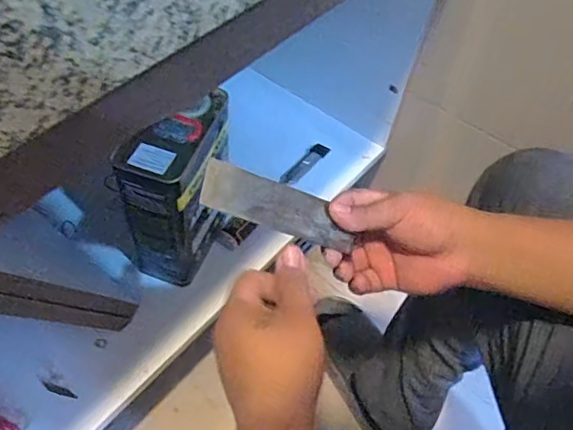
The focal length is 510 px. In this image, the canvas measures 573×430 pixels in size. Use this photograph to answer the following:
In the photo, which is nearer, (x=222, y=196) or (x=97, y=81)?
(x=97, y=81)

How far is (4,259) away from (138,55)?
54.1cm

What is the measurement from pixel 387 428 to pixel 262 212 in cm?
50.9

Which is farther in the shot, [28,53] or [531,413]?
[531,413]

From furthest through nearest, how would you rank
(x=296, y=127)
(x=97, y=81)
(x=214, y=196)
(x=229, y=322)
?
(x=296, y=127)
(x=214, y=196)
(x=229, y=322)
(x=97, y=81)

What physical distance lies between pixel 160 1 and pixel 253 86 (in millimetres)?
700

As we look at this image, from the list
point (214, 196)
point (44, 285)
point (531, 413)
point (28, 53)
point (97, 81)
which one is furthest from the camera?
point (44, 285)

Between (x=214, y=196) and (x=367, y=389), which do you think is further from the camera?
(x=367, y=389)

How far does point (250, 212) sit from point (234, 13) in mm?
145

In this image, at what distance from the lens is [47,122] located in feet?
0.886

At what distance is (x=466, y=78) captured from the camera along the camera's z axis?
0.842m

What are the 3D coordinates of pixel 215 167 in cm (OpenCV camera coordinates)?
(-5.5, -3.6, 39.4)

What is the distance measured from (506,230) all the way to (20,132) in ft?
1.128

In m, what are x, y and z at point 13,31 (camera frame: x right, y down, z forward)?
(-0.122, -0.082, 0.225)

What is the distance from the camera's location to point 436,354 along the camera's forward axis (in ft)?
2.186

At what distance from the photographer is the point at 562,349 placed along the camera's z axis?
0.422 meters

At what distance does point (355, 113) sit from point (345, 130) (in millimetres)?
45

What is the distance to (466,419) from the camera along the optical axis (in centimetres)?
86.3

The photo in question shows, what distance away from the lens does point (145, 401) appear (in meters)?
0.819

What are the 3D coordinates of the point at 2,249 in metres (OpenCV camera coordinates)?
(-0.402, 0.049, 0.718)

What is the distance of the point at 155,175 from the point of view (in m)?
0.579

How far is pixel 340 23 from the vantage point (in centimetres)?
81.4

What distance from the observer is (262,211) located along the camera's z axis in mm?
404
